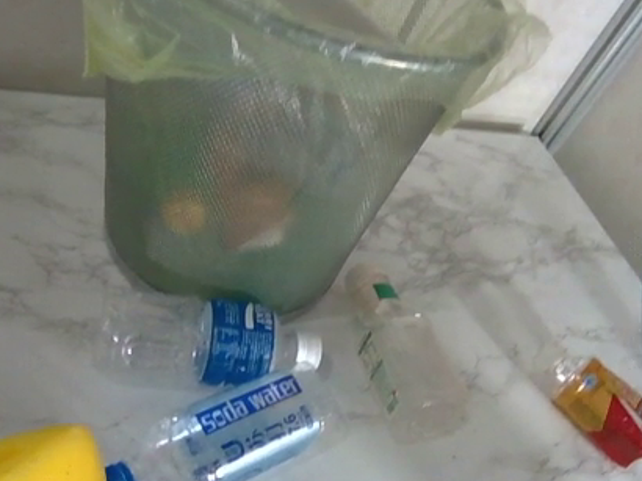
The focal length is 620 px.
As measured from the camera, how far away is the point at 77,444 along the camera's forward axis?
0.303ft

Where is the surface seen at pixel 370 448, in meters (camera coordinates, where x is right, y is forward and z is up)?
(0.040, 0.481, -0.166)

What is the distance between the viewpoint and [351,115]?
13.88 inches

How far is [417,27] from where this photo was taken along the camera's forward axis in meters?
0.49

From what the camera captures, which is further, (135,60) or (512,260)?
(512,260)

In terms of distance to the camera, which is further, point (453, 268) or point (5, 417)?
point (453, 268)

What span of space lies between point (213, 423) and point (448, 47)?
0.893 ft

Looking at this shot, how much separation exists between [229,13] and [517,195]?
588mm

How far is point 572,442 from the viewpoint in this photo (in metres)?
0.55

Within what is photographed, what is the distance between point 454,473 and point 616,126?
24.46 inches

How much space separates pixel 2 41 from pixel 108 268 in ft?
0.83

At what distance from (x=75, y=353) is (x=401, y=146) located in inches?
10.93

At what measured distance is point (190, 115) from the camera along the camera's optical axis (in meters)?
0.37

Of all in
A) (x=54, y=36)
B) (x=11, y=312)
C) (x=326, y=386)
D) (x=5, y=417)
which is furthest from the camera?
(x=54, y=36)

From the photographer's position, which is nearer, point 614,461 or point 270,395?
point 270,395

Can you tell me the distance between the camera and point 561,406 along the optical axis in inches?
22.24

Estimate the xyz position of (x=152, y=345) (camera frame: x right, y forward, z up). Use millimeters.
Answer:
(-114, 426, -72)

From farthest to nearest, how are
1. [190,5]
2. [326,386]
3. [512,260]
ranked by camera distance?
[512,260]
[326,386]
[190,5]

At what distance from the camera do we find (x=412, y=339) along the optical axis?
0.49 meters

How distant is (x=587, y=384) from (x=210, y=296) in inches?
13.65

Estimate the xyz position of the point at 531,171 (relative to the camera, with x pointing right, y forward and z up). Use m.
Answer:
(0.300, 0.854, 0.098)

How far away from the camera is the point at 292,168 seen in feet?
1.28

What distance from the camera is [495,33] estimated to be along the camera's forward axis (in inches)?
14.50
